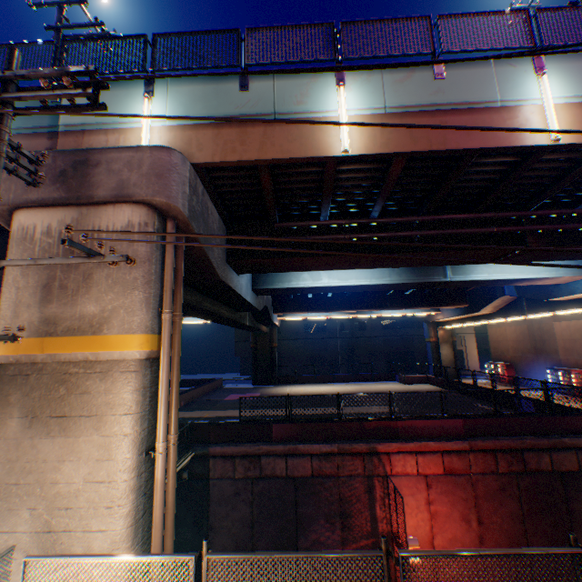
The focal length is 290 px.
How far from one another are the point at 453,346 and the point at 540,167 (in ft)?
104

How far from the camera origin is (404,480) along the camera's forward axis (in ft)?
43.7

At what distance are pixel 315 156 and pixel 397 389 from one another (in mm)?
26760

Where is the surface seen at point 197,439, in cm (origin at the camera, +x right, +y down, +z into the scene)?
(-453, 722, 1413)

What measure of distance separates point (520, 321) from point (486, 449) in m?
20.9

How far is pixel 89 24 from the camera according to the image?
8781mm

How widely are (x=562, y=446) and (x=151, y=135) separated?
2037 centimetres

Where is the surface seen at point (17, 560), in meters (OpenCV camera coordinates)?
(-4.87, 4.80, 5.18)

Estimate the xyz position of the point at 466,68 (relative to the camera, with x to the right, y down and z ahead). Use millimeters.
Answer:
(4488, -5701, 7461)

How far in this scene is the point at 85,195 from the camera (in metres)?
6.30

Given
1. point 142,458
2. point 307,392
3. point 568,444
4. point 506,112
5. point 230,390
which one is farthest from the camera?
point 230,390

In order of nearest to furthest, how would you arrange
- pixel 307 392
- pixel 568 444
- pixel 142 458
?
pixel 142 458 < pixel 568 444 < pixel 307 392

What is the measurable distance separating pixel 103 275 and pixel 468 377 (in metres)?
40.4

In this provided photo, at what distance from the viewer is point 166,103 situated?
299 inches

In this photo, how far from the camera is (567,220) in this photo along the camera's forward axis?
10211 millimetres

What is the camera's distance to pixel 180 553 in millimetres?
3629

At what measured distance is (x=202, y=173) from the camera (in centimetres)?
769

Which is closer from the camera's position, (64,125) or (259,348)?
(64,125)

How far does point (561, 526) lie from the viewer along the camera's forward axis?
1280 cm

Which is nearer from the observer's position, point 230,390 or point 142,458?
point 142,458

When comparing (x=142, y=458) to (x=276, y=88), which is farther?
(x=276, y=88)

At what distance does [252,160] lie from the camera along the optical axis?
7.24 m

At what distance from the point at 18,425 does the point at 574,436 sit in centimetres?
2012
